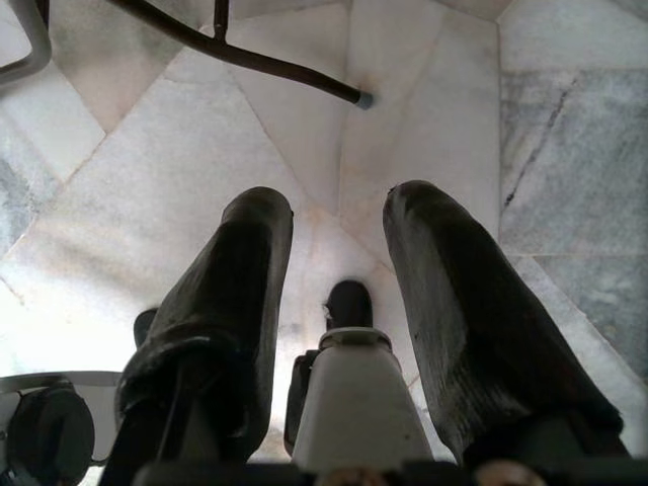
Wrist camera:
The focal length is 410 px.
What's the z-distance of the spot at x=83, y=111 from the camera? Give it in millimeters. Just the number.
695
What depth does the camera see the spot at x=46, y=197 at? Give it in millimeters. Just the number.
695
Work out how far the spot at x=597, y=38 is from the camera's viewpoint. Give it in millimeters. Just the number.
652
How far does the spot at x=323, y=316 lie from the point of view of this shot? Give it in millimeters. Just the number.
661
Let me know the depth of the spot at x=331, y=38. Give it in millimeters. Just the number.
666
What's the depth of the spot at x=345, y=187 in this frame? Give it in millimeters. Just the number.
660
depth of the spot at x=542, y=95
Give it in millimeters. Just the number.
653
